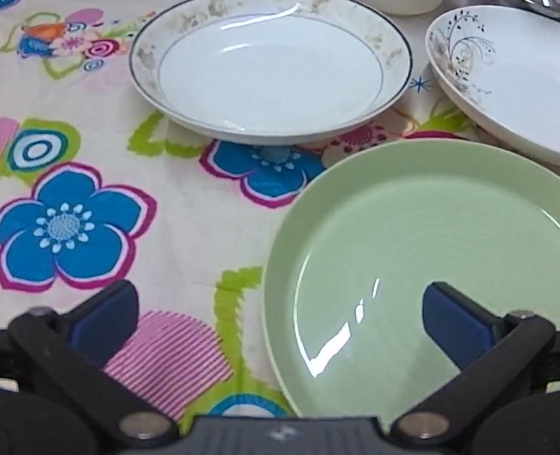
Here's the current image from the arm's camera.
**Question:** Is distance camera to the green plate @ (439, 258) smaller than 33 centimetres? True or false?
**Answer:** True

**Question:** What's the 3D distance the rimmed white plate @ (273, 66) to point (211, 102)? Tell me briefly.
**Answer:** Straight line: 5.8 centimetres.

**Question:** closer one? the rimmed white plate @ (273, 66) / point (291, 149)
Answer in a sentence.
**Answer:** That's point (291, 149).

**Question:** hey which is further back, point (211, 102) or point (277, 263)
Tell me briefly.
**Answer:** Point (211, 102), by depth.

**Question:** Distance of point (95, 87) from the lens? Tell me briefly.
**Answer:** 29.6 centimetres.

**Question:** In this photo, does point (281, 408) lie less than 10 centimetres from the point the shot was taken from? True or false?
**Answer:** False

**Question:** i need the depth for point (497, 216)
Tell me briefly.
**Answer:** 23.2 centimetres.

**Question:** Can you tell how far point (1, 181) is from the camera? Tell me briefly.
**Answer:** 24.1 centimetres or so.

